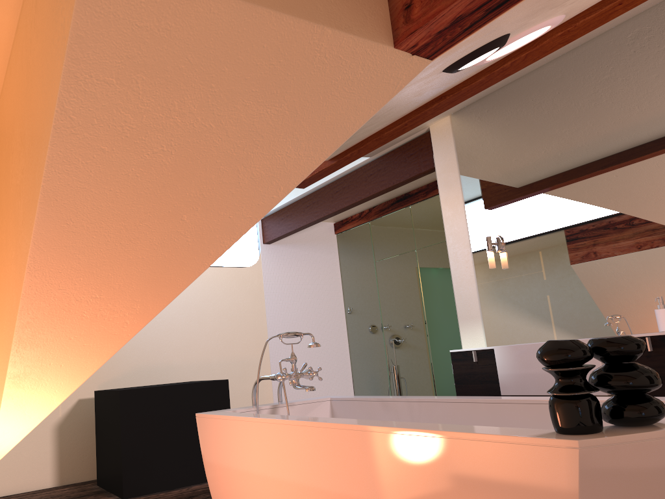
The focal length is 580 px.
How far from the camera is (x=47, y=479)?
4876mm

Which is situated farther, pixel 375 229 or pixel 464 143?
pixel 375 229

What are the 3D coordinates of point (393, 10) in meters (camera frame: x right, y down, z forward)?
(0.14, -0.61, 1.35)

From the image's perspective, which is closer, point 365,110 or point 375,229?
point 365,110

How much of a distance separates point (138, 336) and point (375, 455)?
14.0 feet

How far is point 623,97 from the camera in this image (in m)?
3.11

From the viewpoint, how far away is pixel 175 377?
222 inches

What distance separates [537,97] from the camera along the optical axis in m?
3.56

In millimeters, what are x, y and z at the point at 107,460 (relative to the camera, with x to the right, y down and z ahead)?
(-1770, 1482, 4527)

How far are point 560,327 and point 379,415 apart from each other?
130cm

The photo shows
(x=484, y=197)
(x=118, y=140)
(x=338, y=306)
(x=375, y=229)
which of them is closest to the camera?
(x=118, y=140)

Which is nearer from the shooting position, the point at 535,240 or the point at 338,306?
the point at 535,240

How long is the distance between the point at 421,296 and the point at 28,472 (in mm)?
3876

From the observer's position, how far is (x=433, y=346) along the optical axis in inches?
225

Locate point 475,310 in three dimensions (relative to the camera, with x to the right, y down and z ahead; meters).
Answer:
(0.97, 0.26, 3.93)

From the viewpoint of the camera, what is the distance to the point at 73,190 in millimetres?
1313

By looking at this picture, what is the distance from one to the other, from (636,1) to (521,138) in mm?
1542

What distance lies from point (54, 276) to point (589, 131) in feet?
9.58

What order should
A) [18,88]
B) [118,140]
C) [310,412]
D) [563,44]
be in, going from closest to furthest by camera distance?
1. [118,140]
2. [18,88]
3. [563,44]
4. [310,412]

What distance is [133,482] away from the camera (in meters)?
4.21

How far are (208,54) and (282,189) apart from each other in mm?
457

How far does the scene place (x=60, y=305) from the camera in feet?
5.26

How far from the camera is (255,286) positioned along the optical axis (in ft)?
20.7
